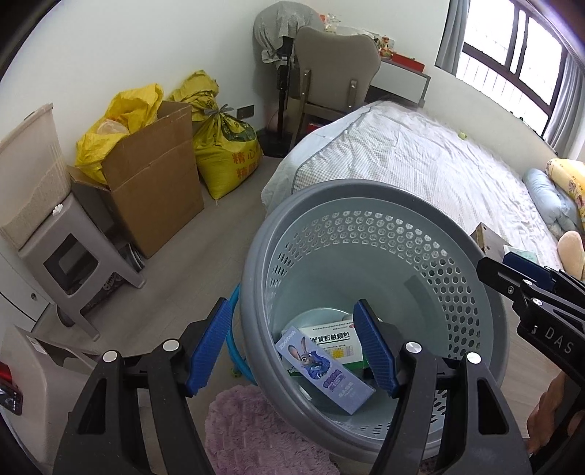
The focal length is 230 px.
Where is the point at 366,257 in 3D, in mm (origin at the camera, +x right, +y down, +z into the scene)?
(102, 18, 302)

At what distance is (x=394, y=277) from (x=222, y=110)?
108.6cm

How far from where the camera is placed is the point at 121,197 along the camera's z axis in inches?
22.70

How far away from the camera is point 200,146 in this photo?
1.013 meters

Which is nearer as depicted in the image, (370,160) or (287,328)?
(287,328)

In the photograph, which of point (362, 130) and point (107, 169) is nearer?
point (107, 169)

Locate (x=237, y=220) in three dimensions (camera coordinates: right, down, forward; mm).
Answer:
(-269, -116, 1062)

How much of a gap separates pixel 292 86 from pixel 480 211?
1201 mm

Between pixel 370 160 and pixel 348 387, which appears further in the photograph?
pixel 370 160

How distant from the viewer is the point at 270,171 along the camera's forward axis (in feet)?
4.366

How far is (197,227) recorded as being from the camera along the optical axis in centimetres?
100.7

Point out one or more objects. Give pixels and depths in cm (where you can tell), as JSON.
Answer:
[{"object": "chair", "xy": [336, 73], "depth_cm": 89.1}, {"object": "pink rug", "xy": [256, 439]}, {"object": "green-and-white medicine box", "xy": [335, 338], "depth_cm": 30.8}, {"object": "lilac Disney box", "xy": [325, 369], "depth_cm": 25.9}, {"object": "cardboard box", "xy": [154, 175], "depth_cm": 67.2}, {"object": "grey perforated basket", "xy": [366, 197], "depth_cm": 24.1}]

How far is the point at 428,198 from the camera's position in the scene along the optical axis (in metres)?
0.443

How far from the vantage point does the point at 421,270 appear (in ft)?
0.890

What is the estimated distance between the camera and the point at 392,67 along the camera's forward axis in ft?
2.892

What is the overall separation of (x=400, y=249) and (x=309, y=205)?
0.155 meters

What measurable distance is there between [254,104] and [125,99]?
3.412ft

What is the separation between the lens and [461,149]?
31.46 inches
